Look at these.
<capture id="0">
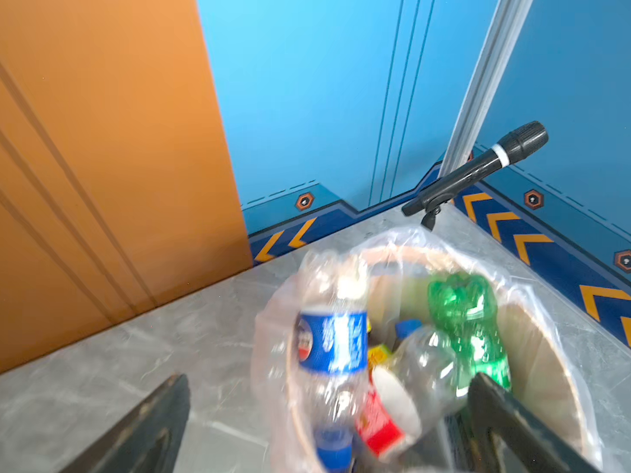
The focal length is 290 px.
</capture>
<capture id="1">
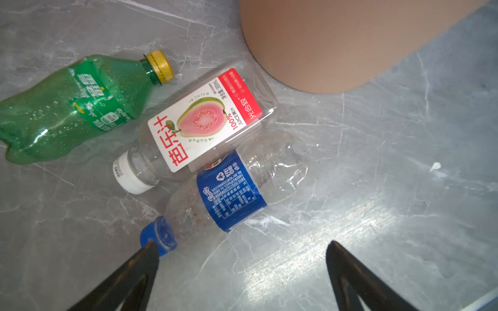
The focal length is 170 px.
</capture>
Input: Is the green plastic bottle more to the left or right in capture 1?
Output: Left
